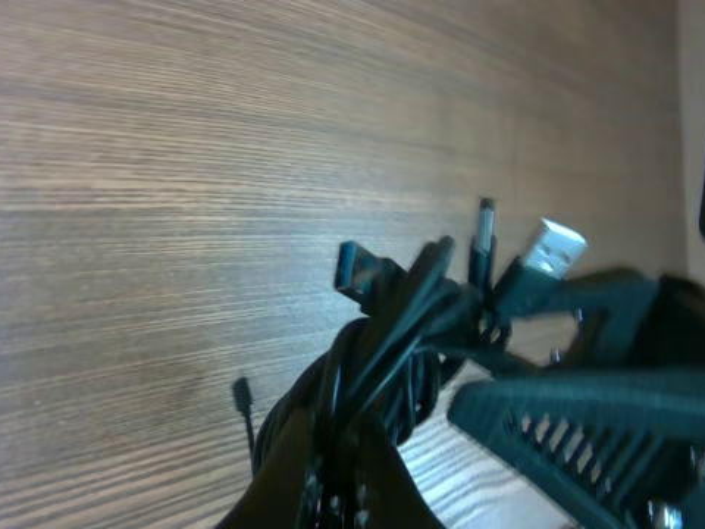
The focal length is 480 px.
Please tell me the depth of the surface at (287, 78) as seen from the camera.
[a] 8.4cm [b] 16.0cm [c] 30.3cm [d] 4.4cm
c
Give me the depth of the surface at (645, 321).
[a] 10.4cm [b] 17.4cm
b
Of the surface at (673, 494) and the surface at (107, 146), which is a longer way from the camera?
[a] the surface at (107, 146) [b] the surface at (673, 494)
a
ok so the surface at (379, 450) and the surface at (542, 454), which one is further away from the camera in this shot
[a] the surface at (542, 454) [b] the surface at (379, 450)
a
please estimate depth for the surface at (409, 25)
[a] 80.6cm [b] 17.3cm [c] 37.4cm [d] 8.0cm
c
What's the spatial distance between the surface at (409, 25) and the surface at (107, 146)?
[a] 5.5cm [b] 11.7cm [c] 25.2cm
c
